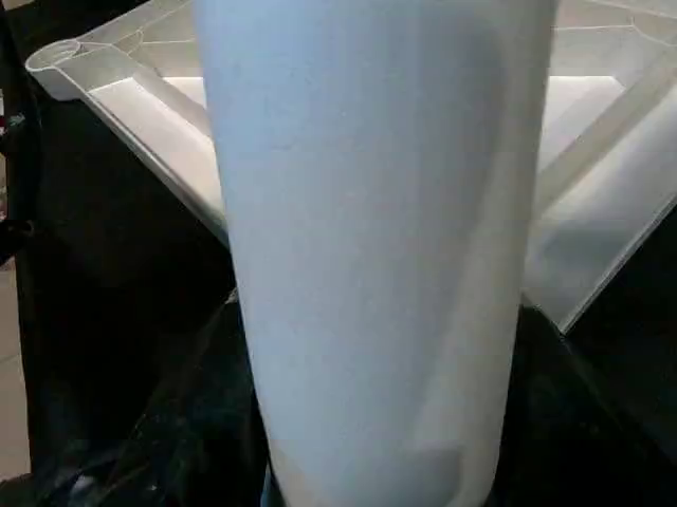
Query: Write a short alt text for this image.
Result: Pale cylinder in front of a white plastic structure and dark material
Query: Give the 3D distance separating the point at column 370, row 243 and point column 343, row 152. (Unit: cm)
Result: 1.2
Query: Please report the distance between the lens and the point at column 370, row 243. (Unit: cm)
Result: 5.4
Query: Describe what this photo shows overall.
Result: A smooth, pale cylindrical object stands upright in the middle, close to the camera, and narrows toward the bottom. Behind it is a whitish plastic-looking structure with raised edges and angled sides. Dark, glossy material fills much of the lower part and the sides, and a bit of light floor shows at the left.
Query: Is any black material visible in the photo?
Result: Yes, there is.
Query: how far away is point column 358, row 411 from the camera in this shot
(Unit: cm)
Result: 6.5
